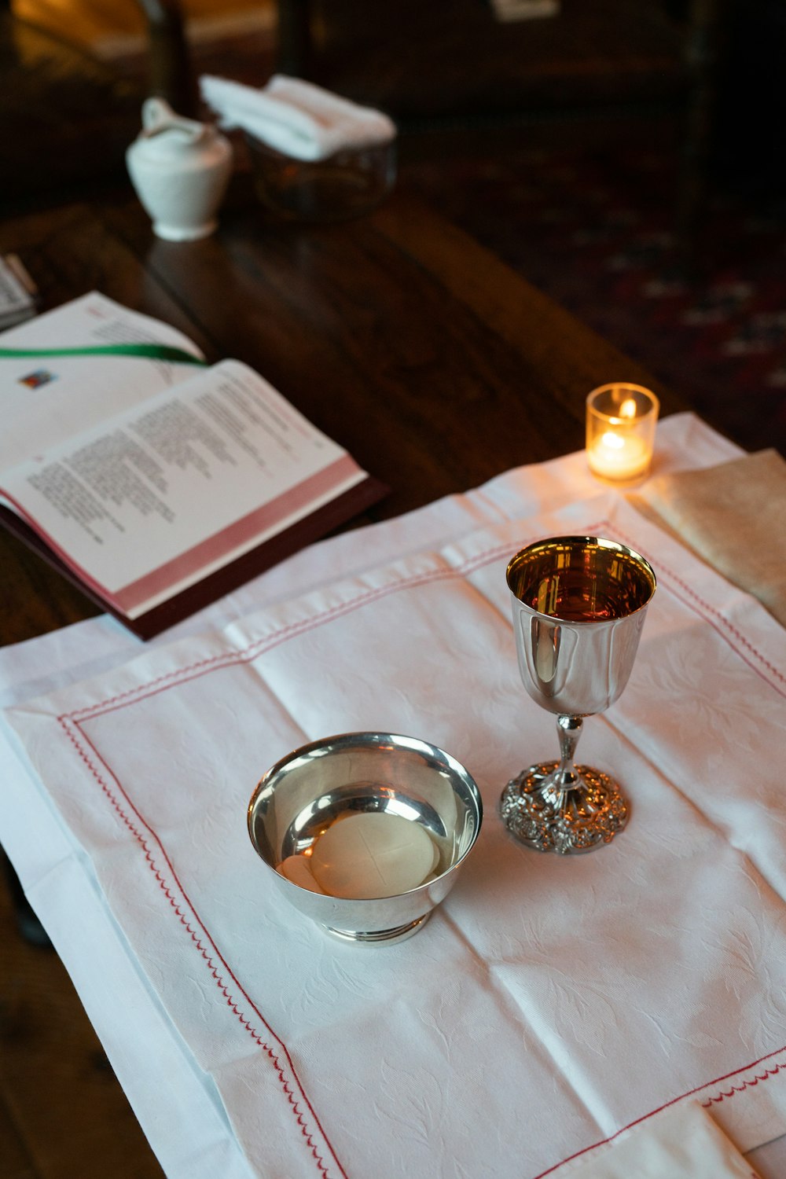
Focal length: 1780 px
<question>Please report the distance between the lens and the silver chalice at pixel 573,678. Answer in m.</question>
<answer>0.905</answer>
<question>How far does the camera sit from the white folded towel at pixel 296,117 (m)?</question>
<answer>1.596</answer>
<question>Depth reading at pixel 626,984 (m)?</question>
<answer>0.911</answer>
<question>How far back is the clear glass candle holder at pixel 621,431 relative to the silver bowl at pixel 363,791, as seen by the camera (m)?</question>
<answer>0.253</answer>
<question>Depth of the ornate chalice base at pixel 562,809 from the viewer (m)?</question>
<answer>0.982</answer>
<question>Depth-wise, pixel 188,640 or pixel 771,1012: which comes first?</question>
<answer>pixel 771,1012</answer>
